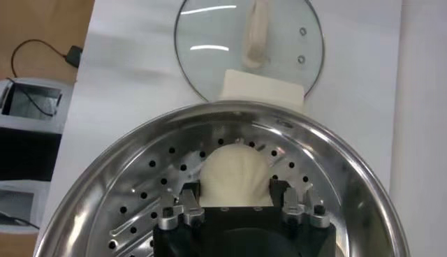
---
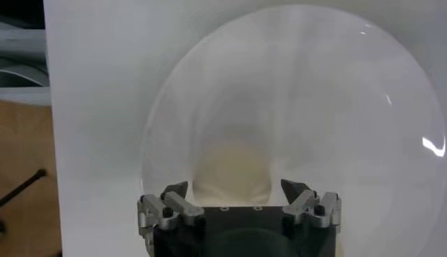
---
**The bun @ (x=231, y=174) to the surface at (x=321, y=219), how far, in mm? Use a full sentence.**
The 3D distance between the bun @ (x=231, y=174) and the surface at (x=321, y=219) comes to 124 millimetres.

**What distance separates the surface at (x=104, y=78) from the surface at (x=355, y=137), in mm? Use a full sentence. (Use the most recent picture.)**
distance from the surface at (x=104, y=78) to the surface at (x=355, y=137) is roughly 267 millimetres

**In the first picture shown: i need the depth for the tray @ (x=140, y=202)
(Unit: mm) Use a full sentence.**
The estimated depth of the tray @ (x=140, y=202) from the camera is 241 millimetres.

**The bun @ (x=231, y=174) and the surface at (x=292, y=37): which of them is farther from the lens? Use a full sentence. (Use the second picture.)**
Of the bun @ (x=231, y=174) and the surface at (x=292, y=37), the one with the larger depth is the bun @ (x=231, y=174).

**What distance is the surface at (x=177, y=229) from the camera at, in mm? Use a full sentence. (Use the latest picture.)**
The distance between the camera and the surface at (x=177, y=229) comes out to 142 millimetres.

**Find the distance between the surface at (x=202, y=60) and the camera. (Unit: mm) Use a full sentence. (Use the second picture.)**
The distance from the camera to the surface at (x=202, y=60) is 213 millimetres.

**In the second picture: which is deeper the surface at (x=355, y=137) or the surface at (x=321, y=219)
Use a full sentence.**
Comparing the surface at (x=321, y=219) and the surface at (x=355, y=137), the more distant object is the surface at (x=355, y=137).

